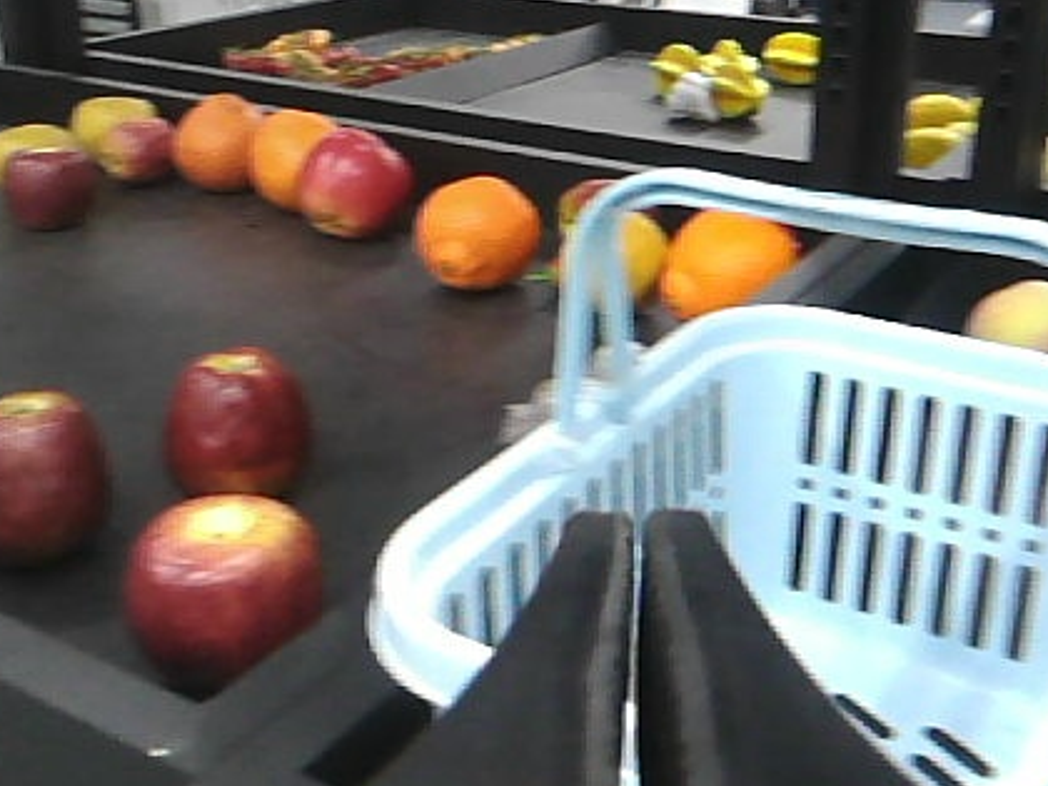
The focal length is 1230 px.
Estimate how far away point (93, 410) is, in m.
0.77
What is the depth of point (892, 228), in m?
0.36
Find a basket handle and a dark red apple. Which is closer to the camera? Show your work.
Basket handle: at (1021, 238), depth ~ 34.2 cm
Dark red apple: at (51, 183), depth ~ 108.5 cm
Depths: 34.2 < 108.5
Answer: basket handle
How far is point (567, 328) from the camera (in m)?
0.42
